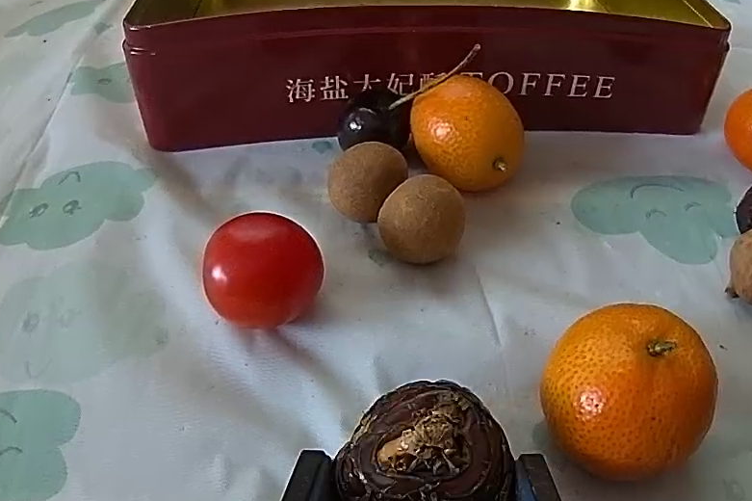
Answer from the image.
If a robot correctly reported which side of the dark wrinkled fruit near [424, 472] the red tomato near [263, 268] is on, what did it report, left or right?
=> left
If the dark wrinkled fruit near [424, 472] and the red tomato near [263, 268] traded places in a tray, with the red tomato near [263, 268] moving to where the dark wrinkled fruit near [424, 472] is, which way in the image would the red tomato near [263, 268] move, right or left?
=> right
